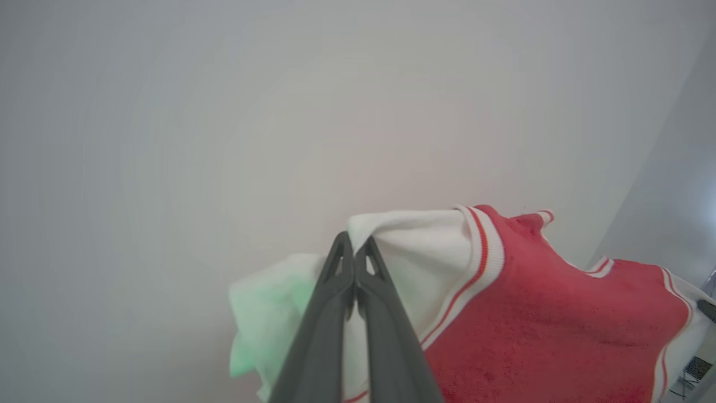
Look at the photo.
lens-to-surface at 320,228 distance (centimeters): 23.4
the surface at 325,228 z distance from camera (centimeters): 23.6
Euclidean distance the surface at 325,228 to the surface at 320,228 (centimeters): 0.5
